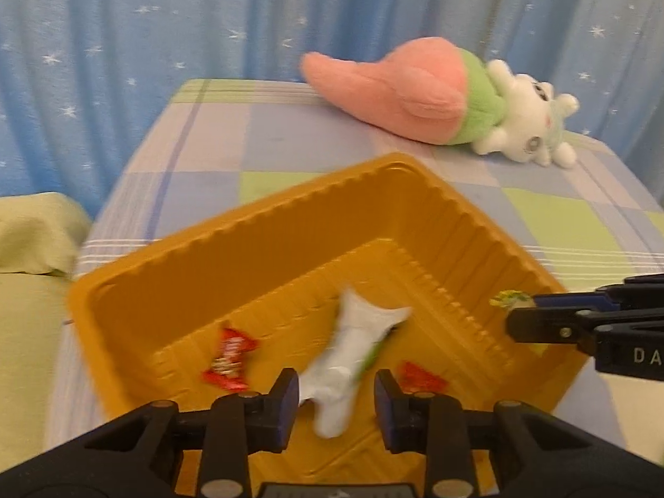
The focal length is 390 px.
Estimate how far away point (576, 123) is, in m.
0.66
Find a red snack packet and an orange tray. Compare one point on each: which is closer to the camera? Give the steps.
Red snack packet: pixel (226, 372), depth ≈ 22.7 cm
Orange tray: pixel (381, 227), depth ≈ 32.8 cm
Depths: 22.7 < 32.8
Answer: red snack packet
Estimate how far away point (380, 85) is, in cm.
41.2
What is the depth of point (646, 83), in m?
0.62
